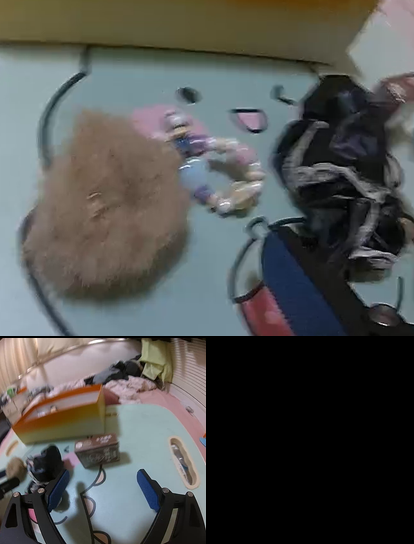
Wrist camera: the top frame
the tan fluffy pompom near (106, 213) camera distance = 4.1in
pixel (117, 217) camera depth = 4.1in
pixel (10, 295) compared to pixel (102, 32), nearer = pixel (10, 295)
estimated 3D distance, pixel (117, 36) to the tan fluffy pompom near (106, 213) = 3.9in
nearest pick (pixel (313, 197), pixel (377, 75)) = pixel (313, 197)
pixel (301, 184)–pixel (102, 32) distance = 4.3in
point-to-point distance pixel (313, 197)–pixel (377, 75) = 7.1in
